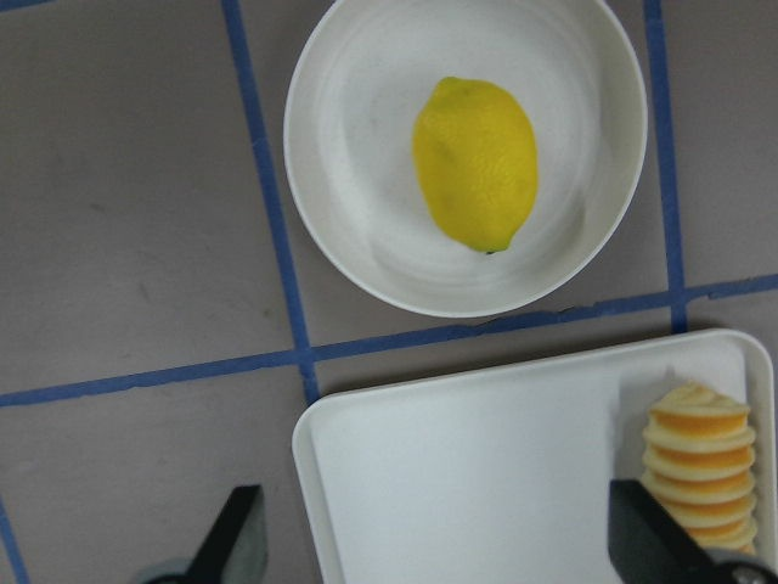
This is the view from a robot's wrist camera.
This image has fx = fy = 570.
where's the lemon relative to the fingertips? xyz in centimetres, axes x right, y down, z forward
(2.9, -13.2, 11.5)

